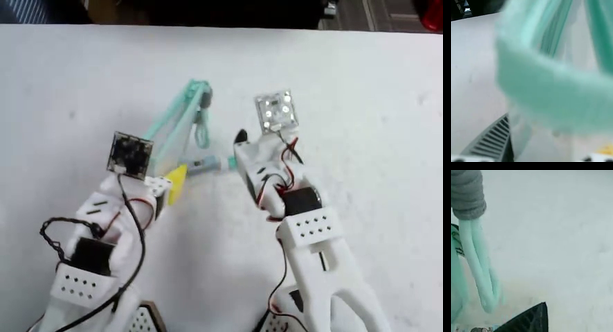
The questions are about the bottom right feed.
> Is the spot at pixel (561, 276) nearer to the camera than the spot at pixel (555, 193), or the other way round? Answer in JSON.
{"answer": "spot at pixel (561, 276)"}
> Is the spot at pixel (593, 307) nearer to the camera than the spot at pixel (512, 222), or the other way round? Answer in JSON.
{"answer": "spot at pixel (593, 307)"}
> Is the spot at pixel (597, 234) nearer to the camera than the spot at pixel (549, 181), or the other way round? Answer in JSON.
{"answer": "spot at pixel (597, 234)"}
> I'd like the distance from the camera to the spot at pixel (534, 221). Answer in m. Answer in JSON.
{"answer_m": 0.311}
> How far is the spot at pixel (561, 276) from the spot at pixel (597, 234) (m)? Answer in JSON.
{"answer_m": 0.068}
